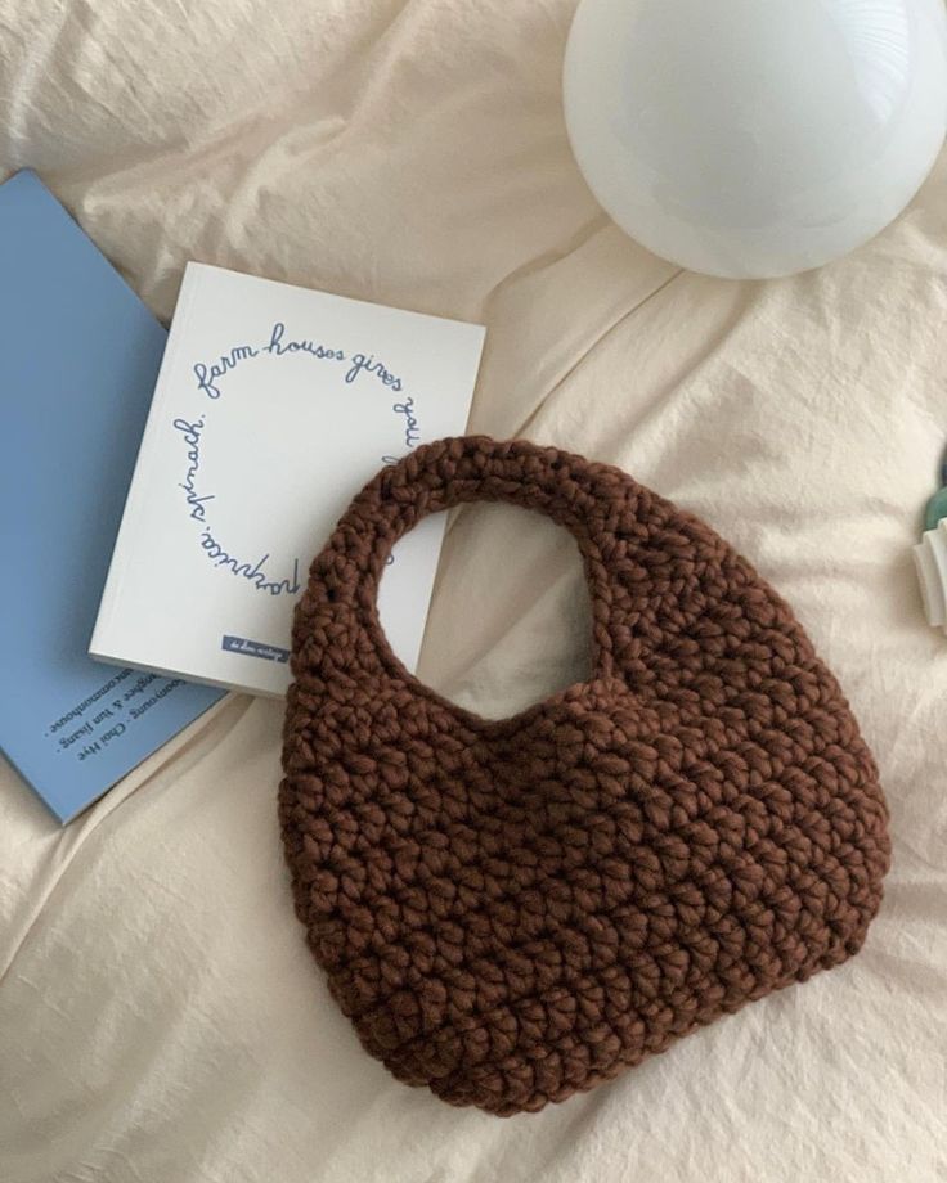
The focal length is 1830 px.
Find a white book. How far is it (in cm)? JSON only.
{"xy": [270, 471], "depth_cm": 86.5}
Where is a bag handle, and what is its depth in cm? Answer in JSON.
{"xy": [487, 480], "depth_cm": 84.2}
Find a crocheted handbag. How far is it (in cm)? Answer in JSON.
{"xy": [568, 799], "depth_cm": 79.7}
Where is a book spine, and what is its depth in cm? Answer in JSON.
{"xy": [139, 476], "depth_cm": 86.1}
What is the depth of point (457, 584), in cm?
86.8
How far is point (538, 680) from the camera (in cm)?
85.1
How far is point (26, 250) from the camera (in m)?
0.88
